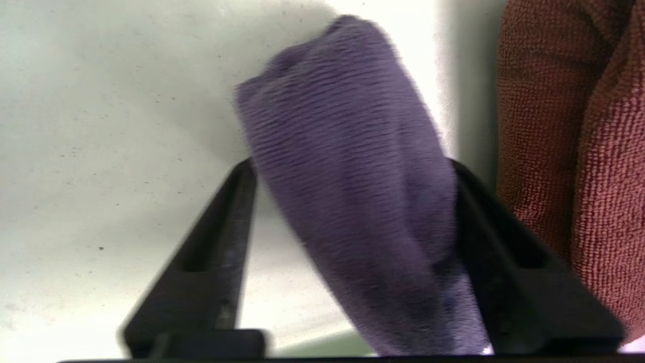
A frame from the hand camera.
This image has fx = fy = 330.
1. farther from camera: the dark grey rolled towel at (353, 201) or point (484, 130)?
point (484, 130)
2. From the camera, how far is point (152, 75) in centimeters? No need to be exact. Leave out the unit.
11
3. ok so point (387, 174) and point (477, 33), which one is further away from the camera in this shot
point (477, 33)
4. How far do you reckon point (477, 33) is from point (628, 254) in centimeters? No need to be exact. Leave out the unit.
8
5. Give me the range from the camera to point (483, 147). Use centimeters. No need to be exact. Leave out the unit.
13
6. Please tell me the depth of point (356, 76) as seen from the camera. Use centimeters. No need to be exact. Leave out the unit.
8
